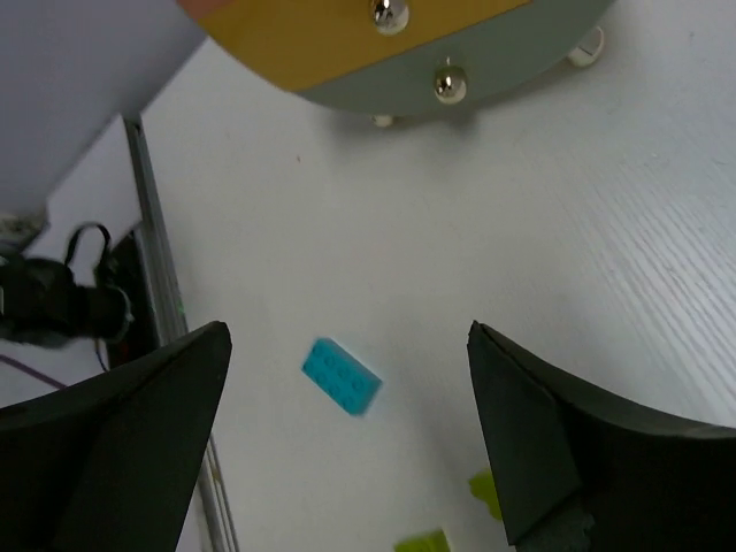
Please estimate how far the point at (605,377) lies from the point at (7,139). Report lengths in mm. Approx. 786 mm
Can you tell me whether the point at (160,84) or the point at (593,246) is closer to the camera? The point at (593,246)
Depth estimate for the point at (329,193), please. Report lengths in mm. Approx. 414 mm
Given 1000 mm, is the point at (186,81) nearer the camera than that? Yep
Report the point-to-point distance between the point at (593,246) and the point at (604,331). Report lengths in mm. Approx. 54 mm
the camera and the point at (605,377) less than 170 mm apart? Nope
